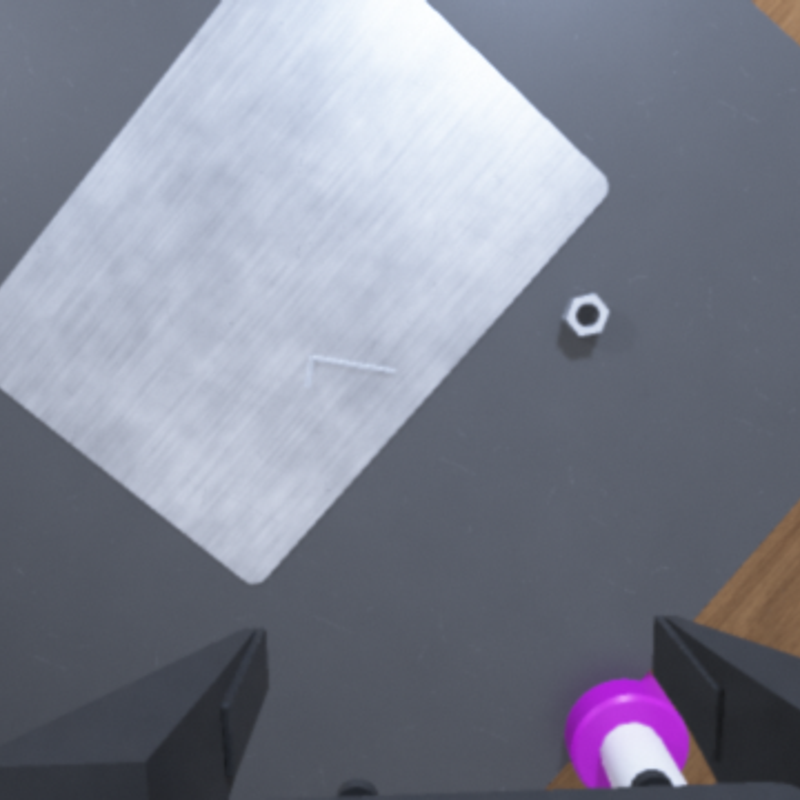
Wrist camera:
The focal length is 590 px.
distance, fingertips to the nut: 12.7 inches
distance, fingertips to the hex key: 12.0 inches
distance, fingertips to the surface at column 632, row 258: 13.9 inches
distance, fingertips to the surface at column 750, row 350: 15.1 inches
